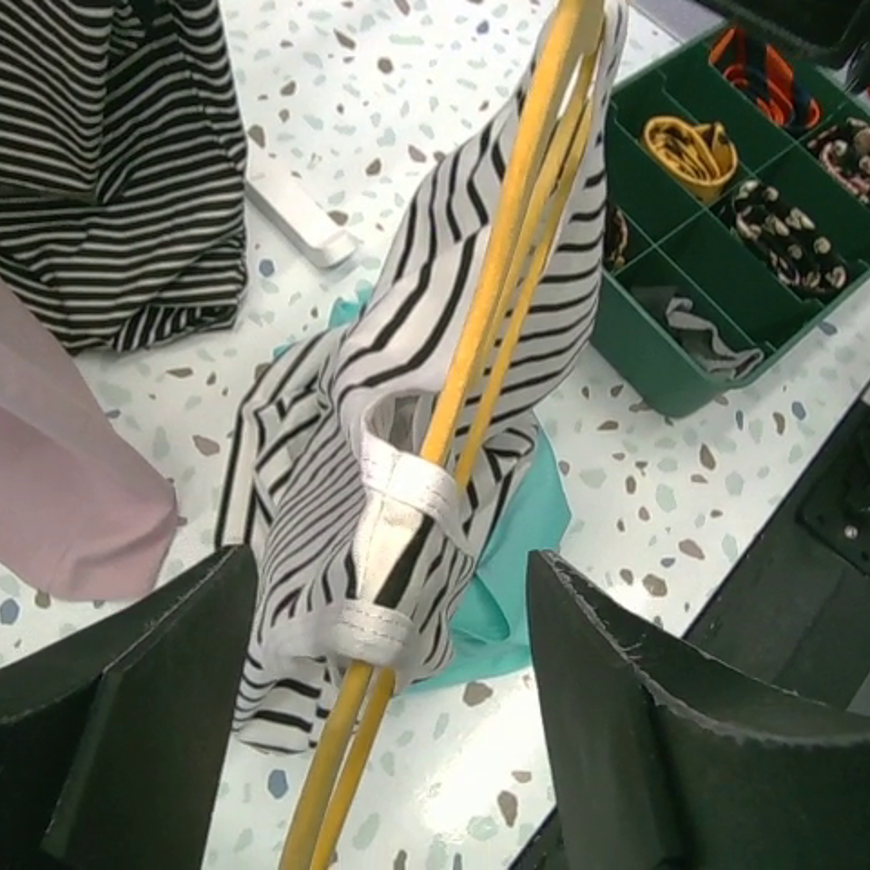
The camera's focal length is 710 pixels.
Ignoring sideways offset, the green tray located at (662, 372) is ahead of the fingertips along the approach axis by 28.6 cm.
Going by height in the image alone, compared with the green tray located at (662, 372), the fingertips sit lower.
